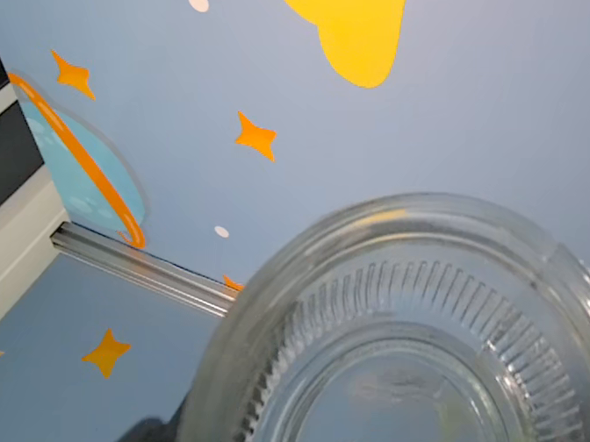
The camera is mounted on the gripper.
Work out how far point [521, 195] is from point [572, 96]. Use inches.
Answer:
4.7
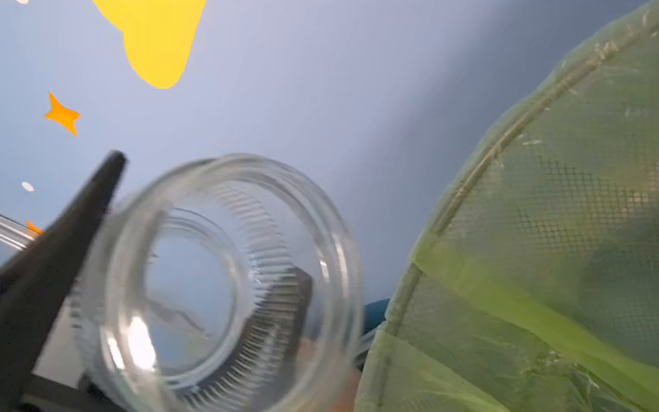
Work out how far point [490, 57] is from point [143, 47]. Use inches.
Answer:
13.4
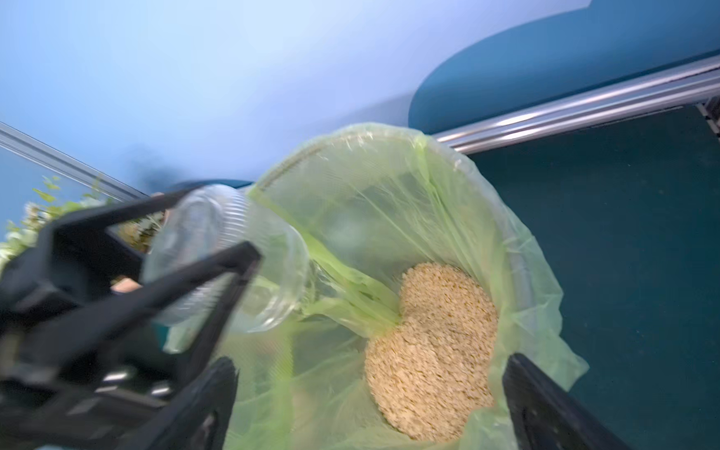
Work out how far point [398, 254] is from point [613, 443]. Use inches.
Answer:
12.9
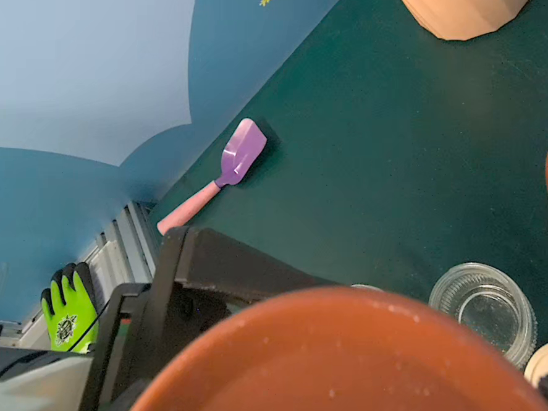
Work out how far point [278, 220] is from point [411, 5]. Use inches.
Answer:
11.7
